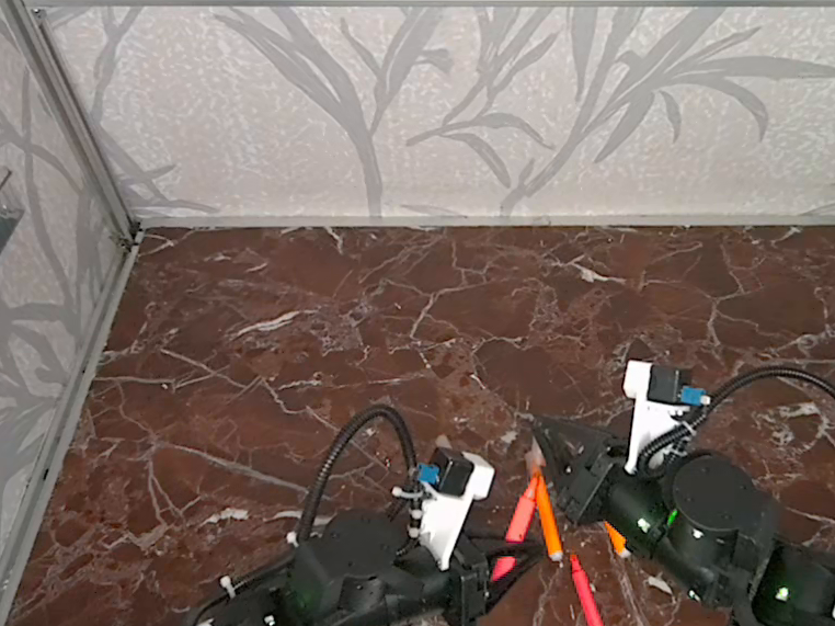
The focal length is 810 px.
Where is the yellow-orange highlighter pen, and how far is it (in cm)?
(552, 539), 90.7 cm
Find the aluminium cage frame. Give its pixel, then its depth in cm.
(118, 208), 122.6 cm
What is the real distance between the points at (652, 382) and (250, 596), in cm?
35.9
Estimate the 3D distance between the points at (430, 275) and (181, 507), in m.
0.458
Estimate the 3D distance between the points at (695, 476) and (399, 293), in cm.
65.4
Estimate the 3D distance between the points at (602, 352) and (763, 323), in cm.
23.3
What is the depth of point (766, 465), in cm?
98.3
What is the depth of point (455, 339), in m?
1.101
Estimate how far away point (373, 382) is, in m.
1.057
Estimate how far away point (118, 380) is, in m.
1.060
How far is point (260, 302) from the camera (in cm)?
114.6
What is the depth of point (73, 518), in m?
0.938
